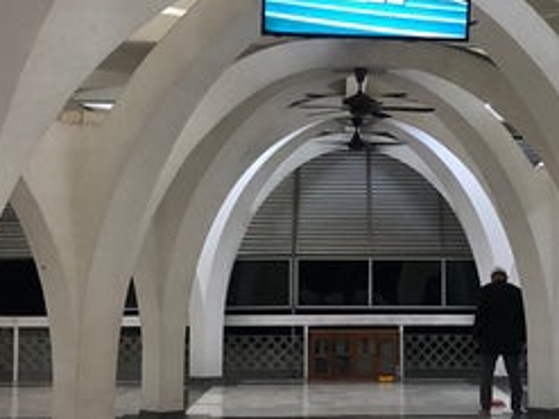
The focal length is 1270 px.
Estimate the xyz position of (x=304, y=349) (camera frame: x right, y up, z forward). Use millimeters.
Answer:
(394, -2175, 19812)

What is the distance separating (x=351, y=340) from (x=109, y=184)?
10683 millimetres

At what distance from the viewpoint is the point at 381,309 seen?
66.9ft

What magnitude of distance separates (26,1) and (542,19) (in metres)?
5.11

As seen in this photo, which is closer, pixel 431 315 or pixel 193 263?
pixel 193 263

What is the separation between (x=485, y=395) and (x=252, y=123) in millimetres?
4124

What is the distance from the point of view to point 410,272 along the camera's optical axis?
69.3ft

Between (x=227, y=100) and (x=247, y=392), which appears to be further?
(x=247, y=392)

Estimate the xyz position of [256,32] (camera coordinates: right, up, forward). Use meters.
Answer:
(-0.17, 1.36, 9.84)

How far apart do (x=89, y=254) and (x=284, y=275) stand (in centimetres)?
1163

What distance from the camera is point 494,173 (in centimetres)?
1469

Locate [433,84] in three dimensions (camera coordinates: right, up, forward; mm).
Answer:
(1686, 1364, 13819)

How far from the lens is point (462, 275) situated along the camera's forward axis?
21.0 m

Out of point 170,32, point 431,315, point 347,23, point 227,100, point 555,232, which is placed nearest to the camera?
point 347,23

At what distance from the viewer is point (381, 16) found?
6.33 m

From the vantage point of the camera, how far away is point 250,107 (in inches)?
534

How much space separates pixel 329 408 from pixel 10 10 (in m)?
9.88

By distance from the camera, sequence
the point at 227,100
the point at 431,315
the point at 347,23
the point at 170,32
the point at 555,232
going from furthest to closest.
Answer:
the point at 431,315 > the point at 555,232 > the point at 227,100 > the point at 170,32 > the point at 347,23

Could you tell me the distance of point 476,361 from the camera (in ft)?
66.3

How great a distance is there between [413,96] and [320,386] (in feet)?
17.5

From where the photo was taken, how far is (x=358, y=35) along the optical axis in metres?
6.36

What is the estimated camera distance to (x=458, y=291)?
68.9 feet

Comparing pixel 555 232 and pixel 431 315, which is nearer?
pixel 555 232
